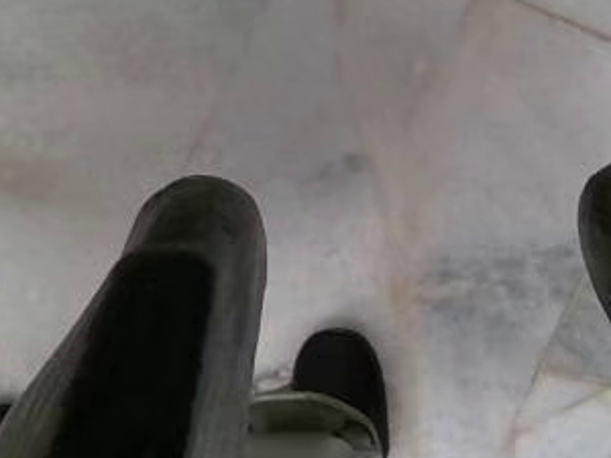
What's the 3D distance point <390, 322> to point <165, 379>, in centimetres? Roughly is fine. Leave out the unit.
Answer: 58
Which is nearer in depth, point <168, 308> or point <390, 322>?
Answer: point <168, 308>
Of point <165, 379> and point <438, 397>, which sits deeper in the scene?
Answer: point <438, 397>
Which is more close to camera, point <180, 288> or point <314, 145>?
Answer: point <180, 288>
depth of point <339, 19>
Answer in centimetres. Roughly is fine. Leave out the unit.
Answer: 65
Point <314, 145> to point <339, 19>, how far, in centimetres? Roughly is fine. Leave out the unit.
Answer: 10
